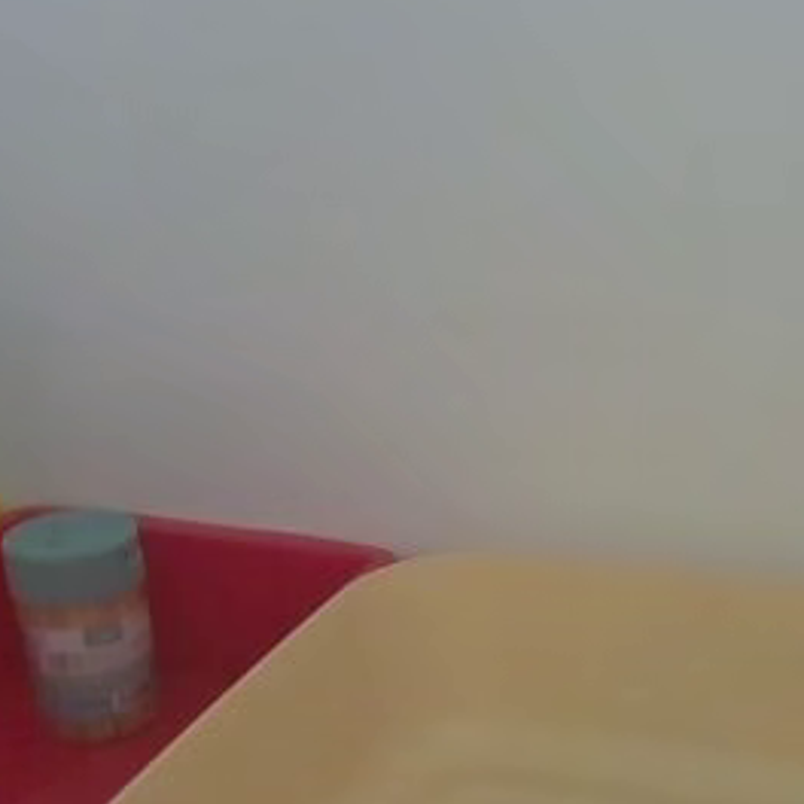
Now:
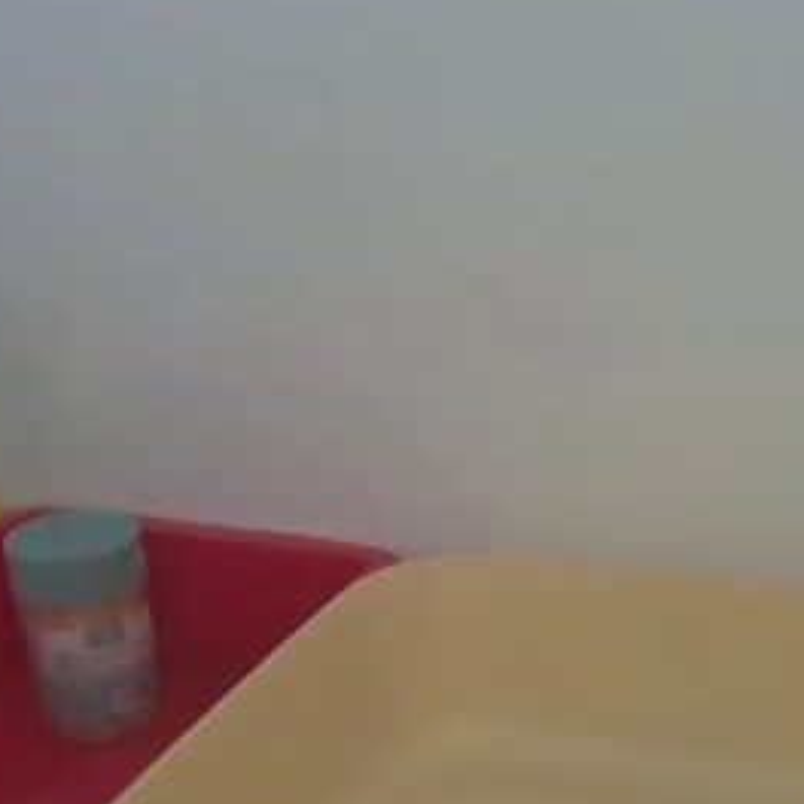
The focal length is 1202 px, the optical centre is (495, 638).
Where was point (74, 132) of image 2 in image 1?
[72, 131]
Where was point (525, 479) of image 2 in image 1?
[524, 478]
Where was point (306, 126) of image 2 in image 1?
[304, 124]
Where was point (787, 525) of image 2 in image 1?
[786, 523]
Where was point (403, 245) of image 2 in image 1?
[401, 243]
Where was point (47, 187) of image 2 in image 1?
[44, 186]
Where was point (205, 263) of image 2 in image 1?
[203, 262]
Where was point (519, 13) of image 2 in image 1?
[517, 11]
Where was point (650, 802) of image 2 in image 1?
[649, 801]
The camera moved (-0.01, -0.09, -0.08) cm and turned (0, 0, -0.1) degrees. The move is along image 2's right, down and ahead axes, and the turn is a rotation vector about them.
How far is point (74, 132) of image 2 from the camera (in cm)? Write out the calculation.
In image 1: (72, 131)
Lens distortion: small
Corrected for the turn = (72, 131) rotated by (0, 0, 0.1) degrees = (73, 130)
Shift in y = 130 − 132 = -2 px, too small to triangulate
Depth by eye ≈ 45.3 cm
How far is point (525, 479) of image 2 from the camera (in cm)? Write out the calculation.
In image 1: (524, 478)
Lens distortion: small
Corrected for the turn = (524, 478) rotated by (0, 0, 0.1) degrees = (524, 478)
Shift in x = 524 − 525 = -1 px, too small to triangulate
Depth by eye ≈ 45.4 cm
